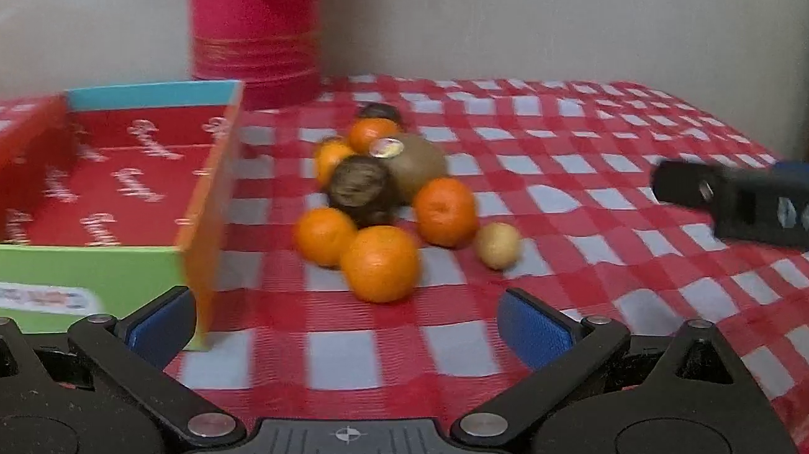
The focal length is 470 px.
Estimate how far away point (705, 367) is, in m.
0.070
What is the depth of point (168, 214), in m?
0.290
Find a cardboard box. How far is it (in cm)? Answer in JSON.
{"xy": [98, 206], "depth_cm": 29.4}
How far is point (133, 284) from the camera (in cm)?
16.6
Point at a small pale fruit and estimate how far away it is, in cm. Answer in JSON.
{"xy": [498, 242], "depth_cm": 24.1}
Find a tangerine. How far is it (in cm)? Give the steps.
Location: (380, 262)
Opposite edges: (342, 271), (419, 257)
Size in the image = √((419 − 342)² + (271 − 257)²) = 78 px
Real size ≈ 3.8 cm
Distance from the camera = focal length × real size / size in the image = 470 × 3.8 / 78 = 22.9 cm
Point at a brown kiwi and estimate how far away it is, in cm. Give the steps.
Location: (360, 189)
Opposite edges: (335, 168), (394, 212)
Size in the image = √((394 − 335)² + (212 − 168)²) = 74 px
Real size ≈ 4.5 cm
Distance from the camera = focal length × real size / size in the image = 470 × 4.5 / 74 = 28.6 cm
